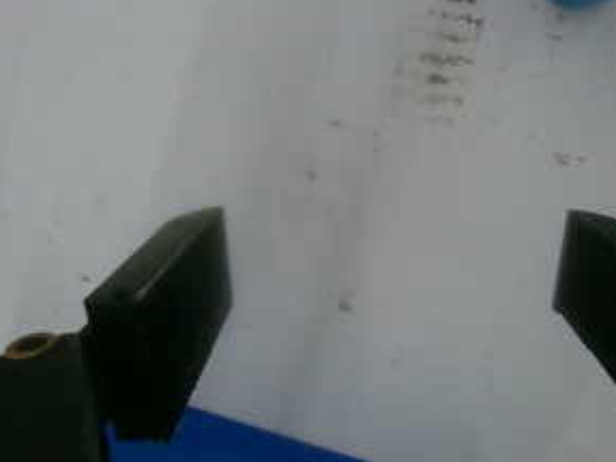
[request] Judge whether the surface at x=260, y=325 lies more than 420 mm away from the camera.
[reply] no
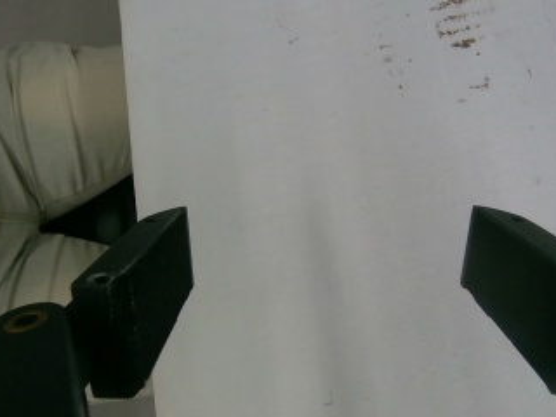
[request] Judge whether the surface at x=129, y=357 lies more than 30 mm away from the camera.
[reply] yes
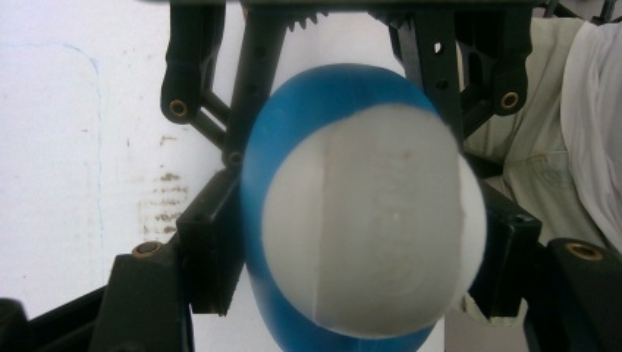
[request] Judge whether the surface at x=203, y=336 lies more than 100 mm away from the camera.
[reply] yes
